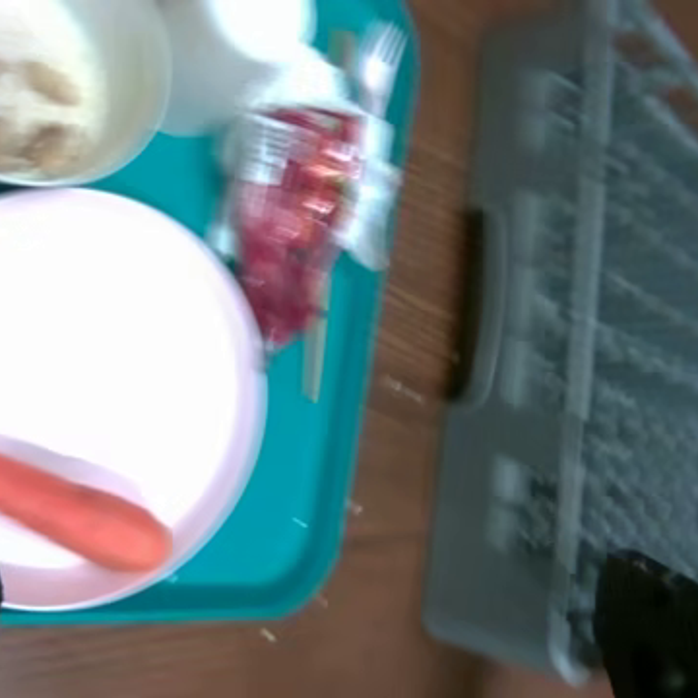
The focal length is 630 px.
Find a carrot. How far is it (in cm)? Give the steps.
Location: (84, 516)
Opposite edges: (6, 515), (29, 466)
Size in pixels = sqrt((29 - 6)^2 + (515 - 466)^2) = 54 px
Actual size: about 2.1 cm
Distance = focal length * actual size / size in pixels = 630 * 2.1 / 54 = 24.5 cm
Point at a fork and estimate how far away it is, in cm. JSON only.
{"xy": [384, 39], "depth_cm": 42.4}
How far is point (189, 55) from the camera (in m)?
0.273
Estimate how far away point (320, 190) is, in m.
0.344
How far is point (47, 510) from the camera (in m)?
0.259
